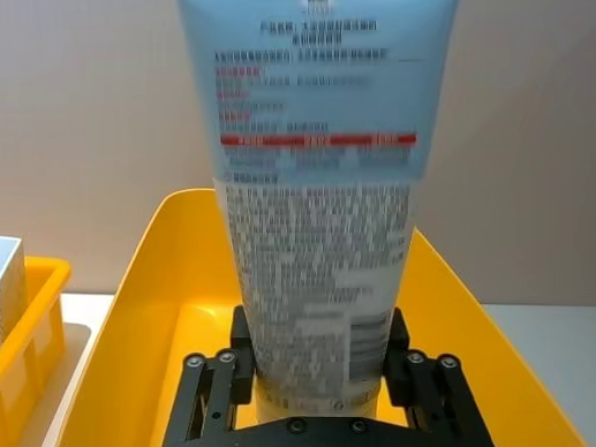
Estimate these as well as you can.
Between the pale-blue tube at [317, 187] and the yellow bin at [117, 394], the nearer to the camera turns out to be the pale-blue tube.
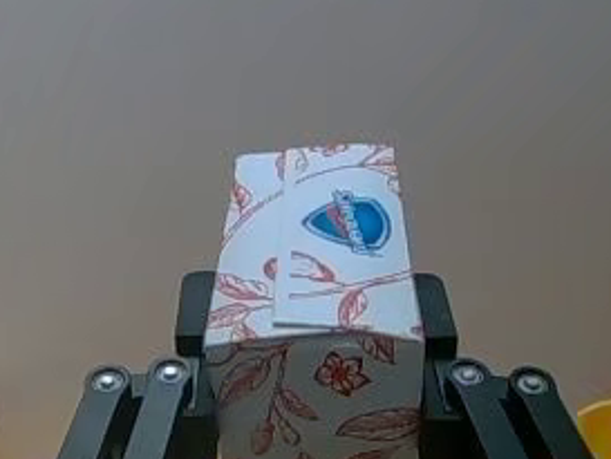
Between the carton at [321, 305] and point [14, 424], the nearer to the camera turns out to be the carton at [321, 305].
